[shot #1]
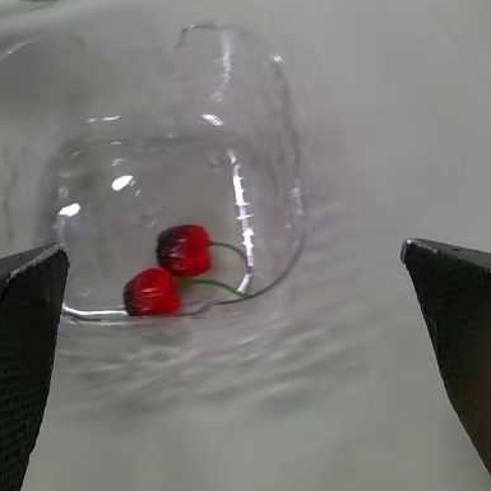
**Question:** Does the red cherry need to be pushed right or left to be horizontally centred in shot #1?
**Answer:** right

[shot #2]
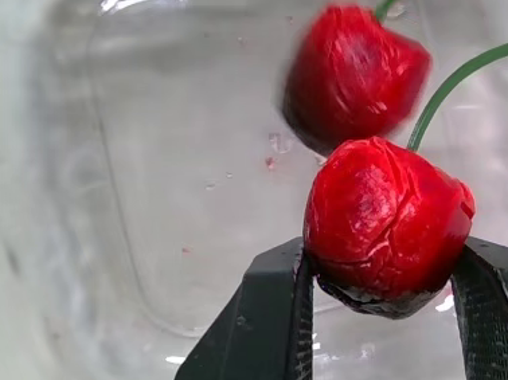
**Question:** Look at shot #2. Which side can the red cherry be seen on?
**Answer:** right

